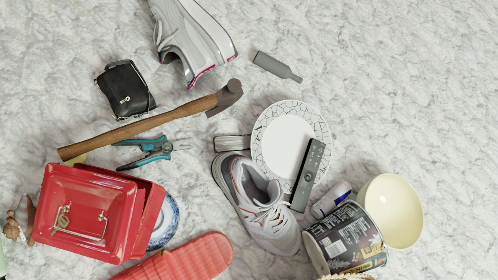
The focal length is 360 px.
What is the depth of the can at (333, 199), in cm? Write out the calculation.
Edge pixels: (312, 215), (349, 183)
True size across the view ≈ 9.8 cm
Size in the image = sqrt((349 - 312)^2 + (215 - 183)^2) = 49 px
Distance from the camera = focal length * true size / size in the image = 360 * 9.8 / 49 = 72.0 cm
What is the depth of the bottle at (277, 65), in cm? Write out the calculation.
Edge pixels: (255, 56), (301, 82)
True size across the view ≈ 11.3 cm
Size in the image = sqrt((301 - 255)^2 + (82 - 56)^2) = 53 px
Distance from the camera = focal length * true size / size in the image = 360 * 11.3 / 53 = 76.8 cm
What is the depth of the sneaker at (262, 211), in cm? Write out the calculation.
Edge pixels: (227, 152), (293, 255)
True size across the view ≈ 21.8 cm
Size in the image = sqrt((293 - 227)^2 + (255 - 152)^2) = 122 px
Distance from the camera = focal length * true size / size in the image = 360 * 21.8 / 122 = 64.3 cm
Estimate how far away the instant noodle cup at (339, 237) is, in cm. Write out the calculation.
Edge pixels: (310, 259), (378, 227)
True size across the view ≈ 13.9 cm
Size in the image = sqrt((378 - 310)^2 + (259 - 227)^2) = 75 px
Distance from the camera = focal length * true size / size in the image = 360 * 13.9 / 75 = 66.7 cm
